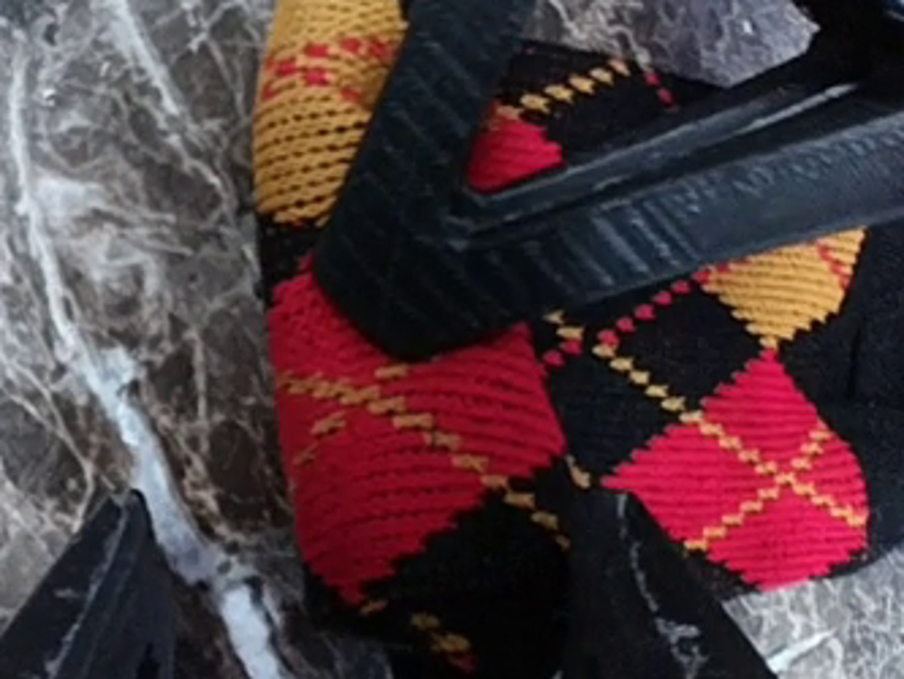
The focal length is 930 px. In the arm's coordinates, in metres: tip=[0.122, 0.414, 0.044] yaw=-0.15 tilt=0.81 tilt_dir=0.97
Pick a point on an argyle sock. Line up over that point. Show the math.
Argyle sock: at (791, 397)
Spot straight below the gripper: (293, 498)
Gap right in the picture: about 0.077 m
Gap up in the picture: about 0.007 m
Picture right, in the arm's axes = (cos(yaw), sin(yaw)) = (cos(-0.15), sin(-0.15)) = (0.989, -0.149)
Picture up, in the arm's axes = (-sin(yaw), cos(yaw)) = (0.149, 0.989)
Move = gap right * picture right + gap up * picture up = 0.077 * (0.989, -0.149) + 0.007 * (0.149, 0.989) = (0.077, -0.005) m
Goal = tip + move = (0.122, 0.414) + (0.077, -0.005) = (0.199, 0.409) m
Distance to move = sqrt(0.077^2 + (-0.005)^2) = 0.077 m
Lined up before moving (within 0.02 m)? 0.077 >= 0.02, so no
